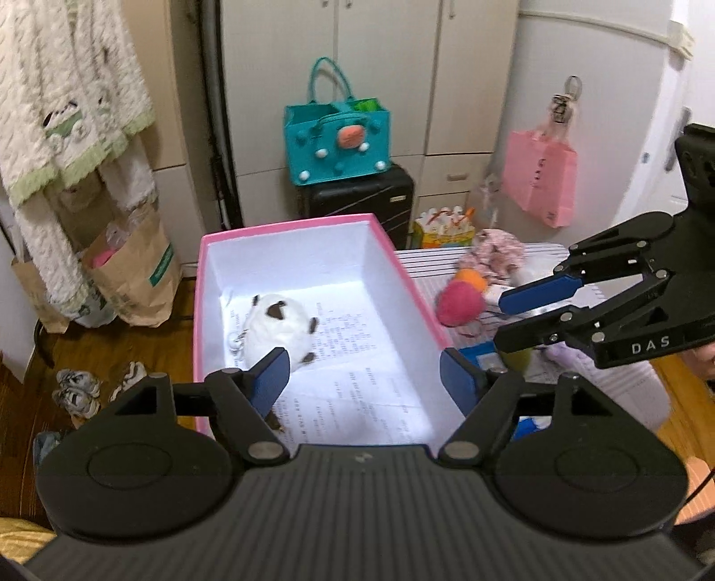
- For this image, determine the depth of the point at (463,386).
- approximately 113mm
- i need the depth for the point at (150,276)
- approximately 882mm
- What's the depth to the point at (387,32)?
- approximately 814mm
- How far away from the viewer does the point at (101,189) sit?
- approximately 898mm
- distance from camera to the point at (566,292)?
- approximately 192mm
- Along the viewing direction, how far away is the point at (157,271)?
- approximately 917mm
